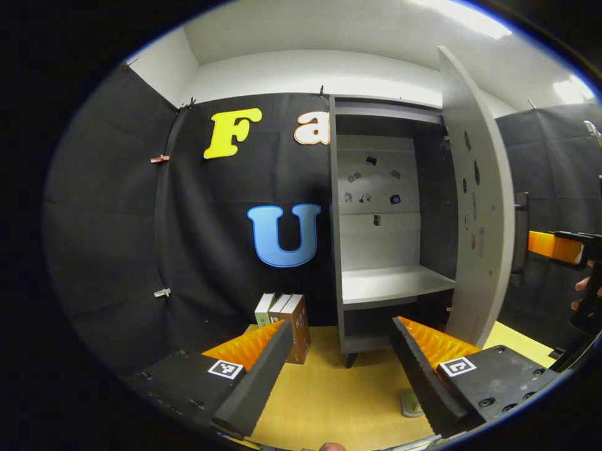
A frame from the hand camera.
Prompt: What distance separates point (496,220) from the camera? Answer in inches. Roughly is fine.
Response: Point (496,220) is at a depth of 11 inches.

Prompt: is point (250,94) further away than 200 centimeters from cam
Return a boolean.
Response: false

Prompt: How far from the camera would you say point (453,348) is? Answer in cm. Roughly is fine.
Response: Looking through the camera, point (453,348) is about 7 centimeters away.

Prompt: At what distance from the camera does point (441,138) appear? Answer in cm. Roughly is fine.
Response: The range from the camera to point (441,138) is 50 centimeters.

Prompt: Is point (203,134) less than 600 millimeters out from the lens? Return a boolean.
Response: false

